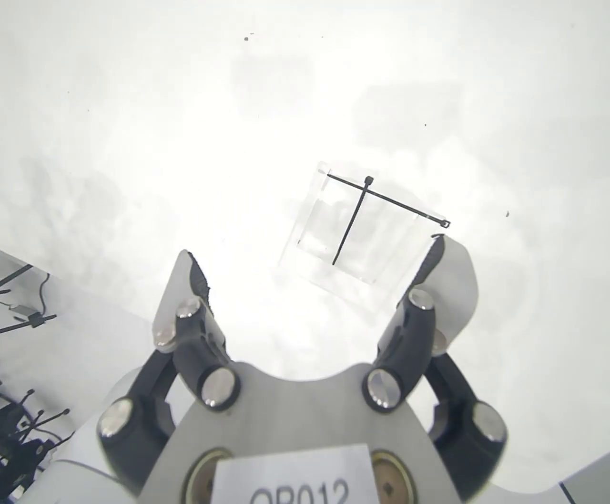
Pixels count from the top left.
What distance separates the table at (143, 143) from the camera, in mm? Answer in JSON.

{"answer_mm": 222}

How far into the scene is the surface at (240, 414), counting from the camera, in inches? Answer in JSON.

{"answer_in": 2.0}

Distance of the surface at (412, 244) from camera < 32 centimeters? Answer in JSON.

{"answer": true}

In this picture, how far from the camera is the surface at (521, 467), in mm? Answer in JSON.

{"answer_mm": 234}

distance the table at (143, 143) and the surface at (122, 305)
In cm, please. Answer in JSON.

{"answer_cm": 25.1}

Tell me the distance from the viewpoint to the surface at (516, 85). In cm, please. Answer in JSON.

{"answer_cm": 13.7}

